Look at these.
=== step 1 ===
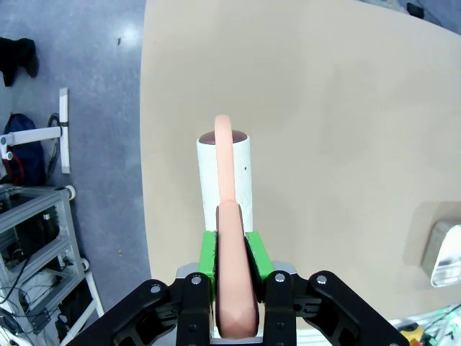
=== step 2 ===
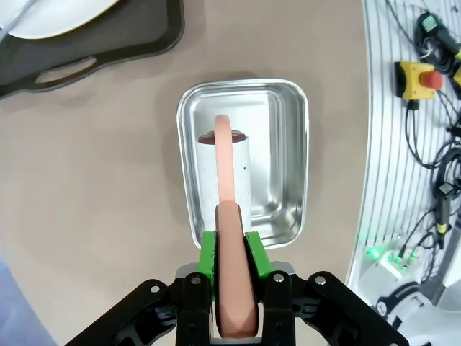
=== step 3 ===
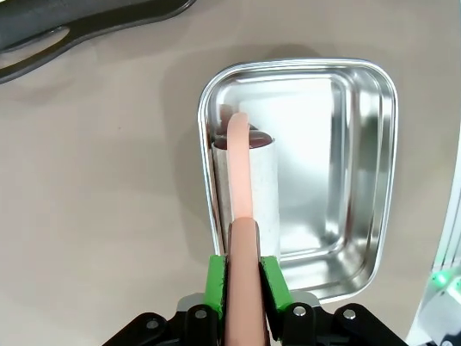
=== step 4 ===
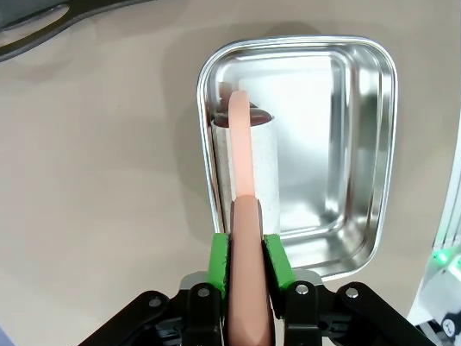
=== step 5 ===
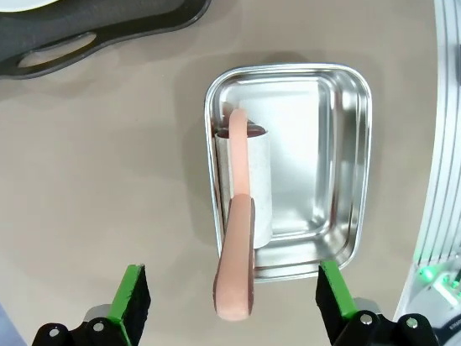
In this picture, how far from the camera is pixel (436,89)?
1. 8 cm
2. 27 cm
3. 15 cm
2.
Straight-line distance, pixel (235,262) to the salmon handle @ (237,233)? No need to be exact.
3 cm
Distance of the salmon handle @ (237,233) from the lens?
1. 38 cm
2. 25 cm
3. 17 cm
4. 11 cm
3.
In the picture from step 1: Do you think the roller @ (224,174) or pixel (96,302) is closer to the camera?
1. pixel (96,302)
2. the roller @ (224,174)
2.
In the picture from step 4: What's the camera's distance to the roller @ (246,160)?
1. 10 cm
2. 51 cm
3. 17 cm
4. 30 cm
3.
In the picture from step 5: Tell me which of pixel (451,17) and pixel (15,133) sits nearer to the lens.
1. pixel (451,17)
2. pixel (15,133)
2.
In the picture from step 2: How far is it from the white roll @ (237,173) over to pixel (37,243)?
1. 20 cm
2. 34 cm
2.
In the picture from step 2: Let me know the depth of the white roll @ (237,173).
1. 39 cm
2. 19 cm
2.
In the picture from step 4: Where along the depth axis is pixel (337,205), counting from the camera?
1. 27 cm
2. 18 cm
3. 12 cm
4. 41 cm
1.
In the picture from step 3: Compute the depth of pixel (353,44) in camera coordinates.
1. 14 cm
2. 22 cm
2.
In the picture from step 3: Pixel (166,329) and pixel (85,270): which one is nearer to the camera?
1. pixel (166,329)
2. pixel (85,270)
1.
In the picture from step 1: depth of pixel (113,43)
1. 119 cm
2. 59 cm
1.
